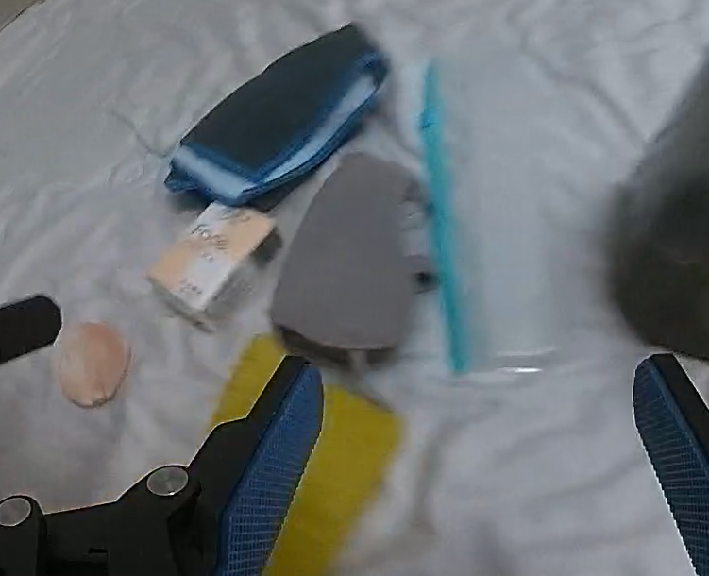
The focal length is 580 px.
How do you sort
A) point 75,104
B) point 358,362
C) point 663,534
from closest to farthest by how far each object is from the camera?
point 663,534 < point 358,362 < point 75,104

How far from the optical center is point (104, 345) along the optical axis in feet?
0.976

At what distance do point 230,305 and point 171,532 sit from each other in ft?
0.746

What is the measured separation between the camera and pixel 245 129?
0.321 m

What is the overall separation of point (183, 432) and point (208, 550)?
0.660 feet

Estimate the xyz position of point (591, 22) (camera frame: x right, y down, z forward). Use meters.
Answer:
(0.167, -0.192, 0.367)

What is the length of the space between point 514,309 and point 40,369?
26.0 centimetres

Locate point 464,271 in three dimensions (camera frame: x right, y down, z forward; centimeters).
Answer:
(5.2, -0.8, 27.6)

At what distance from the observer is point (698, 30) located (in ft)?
1.115

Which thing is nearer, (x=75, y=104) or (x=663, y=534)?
(x=663, y=534)

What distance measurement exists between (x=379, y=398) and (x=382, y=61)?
0.709ft

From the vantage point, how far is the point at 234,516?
7.7cm

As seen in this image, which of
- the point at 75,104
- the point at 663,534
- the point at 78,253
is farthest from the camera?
the point at 75,104

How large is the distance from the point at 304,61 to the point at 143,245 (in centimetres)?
14.9

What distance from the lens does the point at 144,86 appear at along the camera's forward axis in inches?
17.19

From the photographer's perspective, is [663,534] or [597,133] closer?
[663,534]

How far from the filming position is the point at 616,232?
0.876ft

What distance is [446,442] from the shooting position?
0.233 meters

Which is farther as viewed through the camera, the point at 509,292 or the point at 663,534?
the point at 509,292

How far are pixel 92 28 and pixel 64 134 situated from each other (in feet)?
0.622

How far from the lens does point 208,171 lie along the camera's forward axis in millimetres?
316

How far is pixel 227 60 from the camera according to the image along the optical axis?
1.416ft

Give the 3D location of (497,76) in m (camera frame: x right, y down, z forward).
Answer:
(0.090, -0.136, 0.351)
